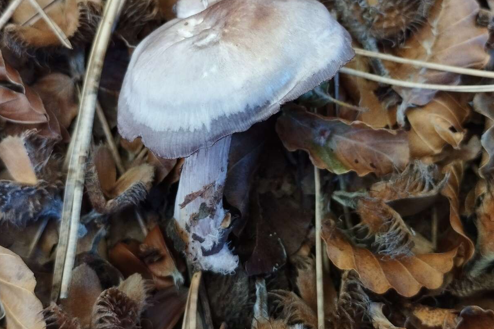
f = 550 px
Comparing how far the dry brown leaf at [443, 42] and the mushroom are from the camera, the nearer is the mushroom.
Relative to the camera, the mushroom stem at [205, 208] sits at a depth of 14 cm.
